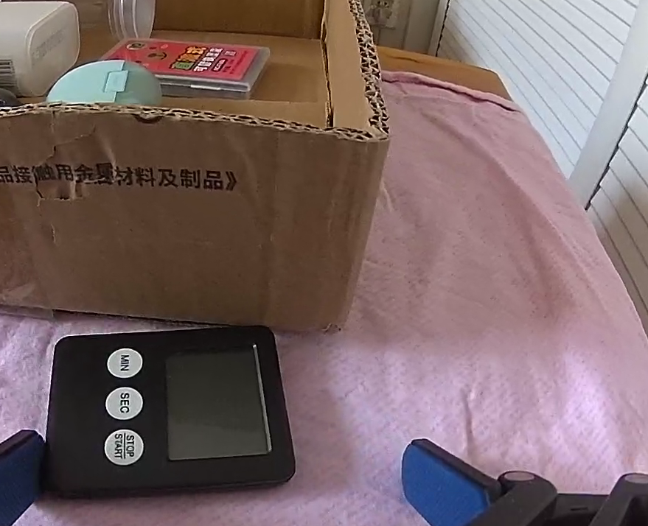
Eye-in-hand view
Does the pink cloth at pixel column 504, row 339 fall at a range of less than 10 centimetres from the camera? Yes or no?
no
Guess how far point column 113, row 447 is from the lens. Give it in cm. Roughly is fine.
~13 centimetres
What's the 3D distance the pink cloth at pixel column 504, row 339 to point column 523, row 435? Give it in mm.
~38 millimetres
